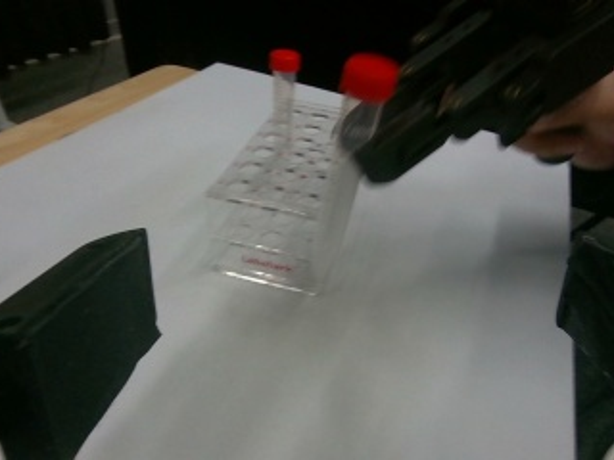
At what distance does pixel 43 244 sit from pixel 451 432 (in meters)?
0.31

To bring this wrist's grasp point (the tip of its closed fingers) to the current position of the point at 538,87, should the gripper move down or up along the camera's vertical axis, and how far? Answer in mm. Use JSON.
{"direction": "up", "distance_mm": 63}

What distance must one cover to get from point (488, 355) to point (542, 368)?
1.33 inches

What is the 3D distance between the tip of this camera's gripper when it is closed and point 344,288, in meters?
0.20

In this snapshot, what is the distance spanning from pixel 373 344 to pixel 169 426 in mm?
130

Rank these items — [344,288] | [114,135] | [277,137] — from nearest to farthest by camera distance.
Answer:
[344,288] < [277,137] < [114,135]

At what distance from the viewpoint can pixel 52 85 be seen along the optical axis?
1950 millimetres

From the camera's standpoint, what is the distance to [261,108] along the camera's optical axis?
20.62 inches

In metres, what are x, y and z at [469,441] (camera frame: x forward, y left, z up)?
(0.226, -0.089, -0.117)

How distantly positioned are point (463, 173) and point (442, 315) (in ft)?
0.66

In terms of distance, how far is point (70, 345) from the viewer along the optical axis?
0.216 ft

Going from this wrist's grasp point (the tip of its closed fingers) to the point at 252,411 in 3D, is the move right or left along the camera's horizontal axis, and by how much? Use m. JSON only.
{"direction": "left", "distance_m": 0.043}

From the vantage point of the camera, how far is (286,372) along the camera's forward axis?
0.25 m

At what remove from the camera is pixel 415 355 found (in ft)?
0.87

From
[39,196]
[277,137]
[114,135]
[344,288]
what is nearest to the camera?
[344,288]

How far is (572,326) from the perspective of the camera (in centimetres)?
8.5

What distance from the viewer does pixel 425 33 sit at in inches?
8.03

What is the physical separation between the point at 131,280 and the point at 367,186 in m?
0.34

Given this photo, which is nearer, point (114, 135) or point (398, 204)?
point (398, 204)

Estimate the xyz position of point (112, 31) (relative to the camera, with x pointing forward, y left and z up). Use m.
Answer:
(2.455, 1.140, 1.164)

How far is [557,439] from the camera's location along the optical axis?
0.23m

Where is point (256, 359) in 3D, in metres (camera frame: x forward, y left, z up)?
(0.257, 0.031, -0.080)

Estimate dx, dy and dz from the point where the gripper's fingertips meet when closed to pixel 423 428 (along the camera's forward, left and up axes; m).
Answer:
(0.117, -0.053, -0.103)

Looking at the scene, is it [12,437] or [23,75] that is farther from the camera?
[23,75]

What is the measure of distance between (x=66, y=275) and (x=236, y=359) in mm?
198

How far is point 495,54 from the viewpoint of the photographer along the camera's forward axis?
198mm

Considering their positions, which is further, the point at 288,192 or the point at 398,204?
the point at 398,204
